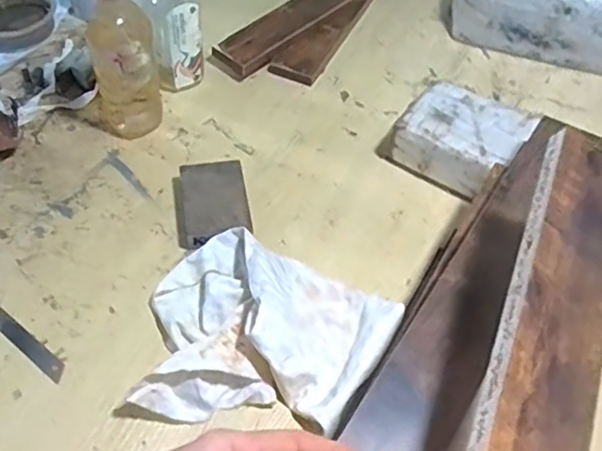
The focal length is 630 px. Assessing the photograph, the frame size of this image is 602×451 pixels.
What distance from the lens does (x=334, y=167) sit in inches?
29.05

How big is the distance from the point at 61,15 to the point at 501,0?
592 mm

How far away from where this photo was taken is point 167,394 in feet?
1.716

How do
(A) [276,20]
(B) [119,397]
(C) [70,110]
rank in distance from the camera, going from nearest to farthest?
(B) [119,397] < (C) [70,110] < (A) [276,20]

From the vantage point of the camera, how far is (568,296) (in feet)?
1.351

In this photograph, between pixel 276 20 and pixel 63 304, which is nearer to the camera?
pixel 63 304

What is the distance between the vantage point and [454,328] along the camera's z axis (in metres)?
0.493

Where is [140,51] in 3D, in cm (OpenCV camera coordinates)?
(-17.1, -18.6, 64.7)

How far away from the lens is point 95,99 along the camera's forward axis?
752mm

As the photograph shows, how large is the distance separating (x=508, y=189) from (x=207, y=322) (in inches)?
11.58

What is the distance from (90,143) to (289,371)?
38.4 centimetres

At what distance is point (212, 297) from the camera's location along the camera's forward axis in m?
0.580

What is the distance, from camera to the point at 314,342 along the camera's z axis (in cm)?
57.1

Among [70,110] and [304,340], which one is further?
[70,110]

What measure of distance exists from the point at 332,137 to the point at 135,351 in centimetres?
35.6

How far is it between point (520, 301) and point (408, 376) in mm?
108

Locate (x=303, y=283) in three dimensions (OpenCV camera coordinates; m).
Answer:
(0.001, 0.056, 0.615)

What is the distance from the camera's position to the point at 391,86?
837 millimetres

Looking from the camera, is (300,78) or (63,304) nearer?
(63,304)

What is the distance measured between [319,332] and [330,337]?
12 mm

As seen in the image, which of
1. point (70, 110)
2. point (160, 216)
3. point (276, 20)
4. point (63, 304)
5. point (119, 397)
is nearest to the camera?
point (119, 397)

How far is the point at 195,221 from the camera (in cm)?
64.1

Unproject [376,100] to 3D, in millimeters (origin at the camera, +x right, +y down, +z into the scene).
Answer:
(93, -158, 816)
